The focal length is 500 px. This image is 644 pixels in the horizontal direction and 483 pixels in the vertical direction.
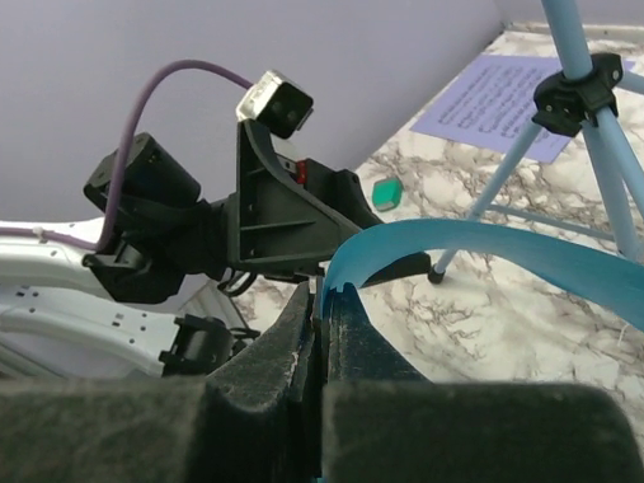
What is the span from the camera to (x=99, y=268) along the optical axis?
0.439 meters

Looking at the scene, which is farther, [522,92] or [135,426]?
[522,92]

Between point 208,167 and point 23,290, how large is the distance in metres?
0.345

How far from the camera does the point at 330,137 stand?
89.4 centimetres

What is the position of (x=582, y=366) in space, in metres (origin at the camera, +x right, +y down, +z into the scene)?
(0.247, 0.119, 0.458)

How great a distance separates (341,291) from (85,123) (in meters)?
0.703

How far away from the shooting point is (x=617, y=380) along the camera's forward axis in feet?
1.420

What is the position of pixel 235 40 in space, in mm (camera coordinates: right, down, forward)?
(-132, -308, 761)

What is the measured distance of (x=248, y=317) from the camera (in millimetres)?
795

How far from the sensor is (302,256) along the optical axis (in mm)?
301

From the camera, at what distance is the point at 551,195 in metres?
0.604

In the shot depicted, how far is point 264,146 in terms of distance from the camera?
33.0 centimetres

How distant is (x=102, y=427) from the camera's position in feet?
0.111

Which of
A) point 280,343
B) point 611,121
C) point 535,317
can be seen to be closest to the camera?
point 280,343

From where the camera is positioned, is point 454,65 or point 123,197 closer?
point 123,197

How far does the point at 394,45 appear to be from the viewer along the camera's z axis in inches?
34.56

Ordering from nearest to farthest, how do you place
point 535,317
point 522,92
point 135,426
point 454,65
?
point 135,426, point 535,317, point 522,92, point 454,65

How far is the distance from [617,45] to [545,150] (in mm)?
231

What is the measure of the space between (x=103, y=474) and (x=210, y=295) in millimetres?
879

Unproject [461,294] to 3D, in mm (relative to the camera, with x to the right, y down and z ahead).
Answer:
(168, 63, 591)

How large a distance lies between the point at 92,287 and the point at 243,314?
1.160ft

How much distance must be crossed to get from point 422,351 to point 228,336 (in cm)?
23.5

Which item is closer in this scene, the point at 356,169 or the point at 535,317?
the point at 535,317
